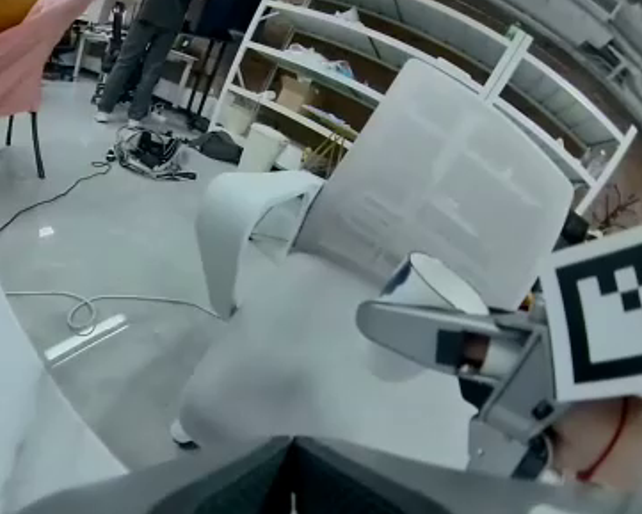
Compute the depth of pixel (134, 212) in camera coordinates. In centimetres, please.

100.7 centimetres

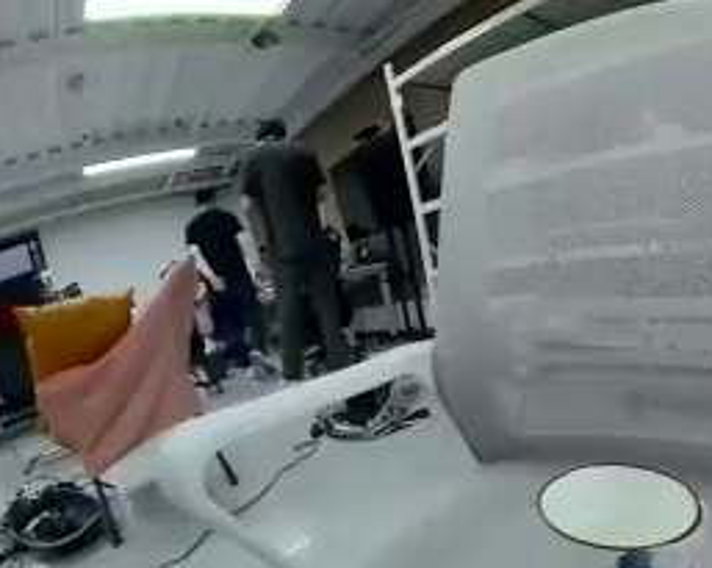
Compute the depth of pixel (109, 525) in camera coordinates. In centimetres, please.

117.4 centimetres

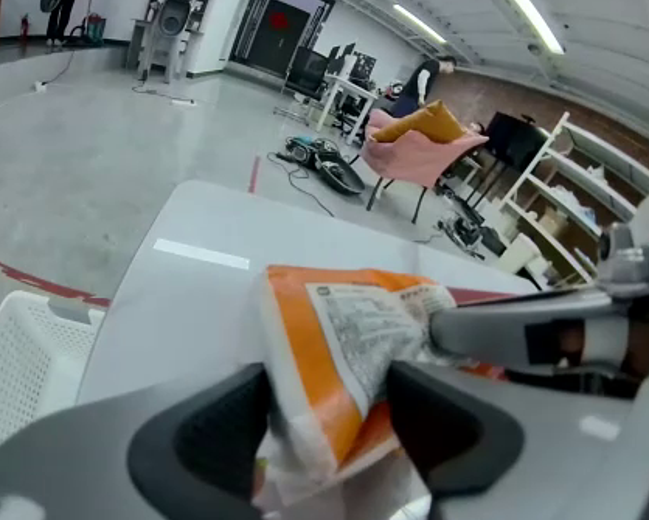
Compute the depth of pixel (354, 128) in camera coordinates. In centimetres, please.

282.5 centimetres

